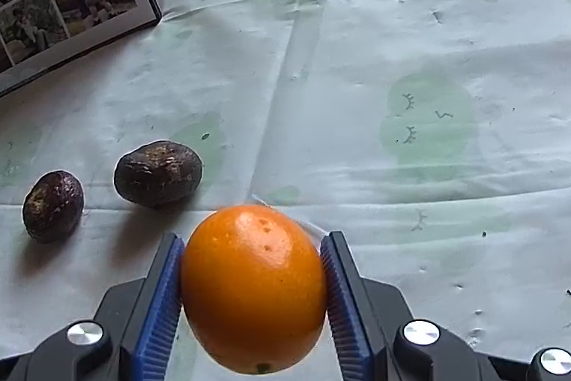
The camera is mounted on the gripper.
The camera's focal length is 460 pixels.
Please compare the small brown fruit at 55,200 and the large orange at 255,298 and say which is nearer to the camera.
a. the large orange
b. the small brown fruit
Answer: a
